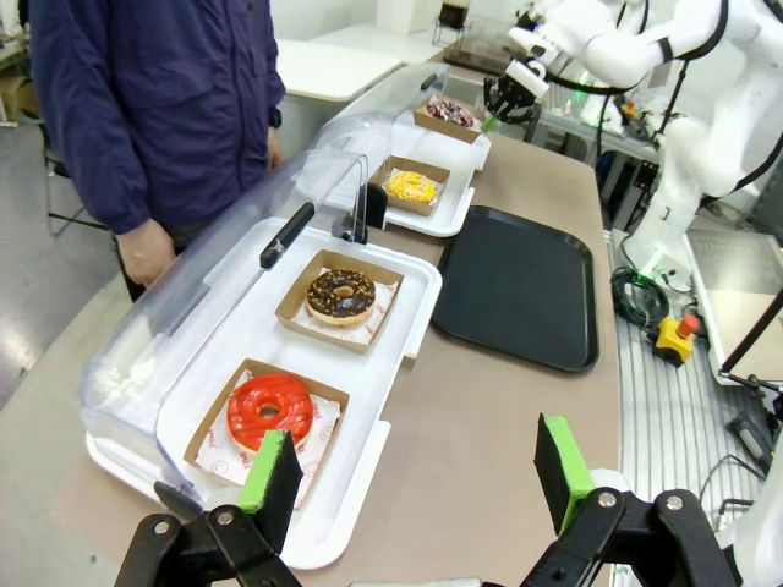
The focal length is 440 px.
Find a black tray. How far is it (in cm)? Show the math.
Location: (520, 283)
Edge pixels: (439, 261), (594, 313)
Size in pixels = √((594 - 439)² + (313 - 261)²) = 163 px
Physical size ≈ 27.0 cm
Distance from the camera = focal length · physical size / size in pixels = 440 · 27.0 / 163 = 72.9 cm
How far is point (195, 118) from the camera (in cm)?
56.0
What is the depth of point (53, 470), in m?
1.067
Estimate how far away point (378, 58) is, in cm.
141.4
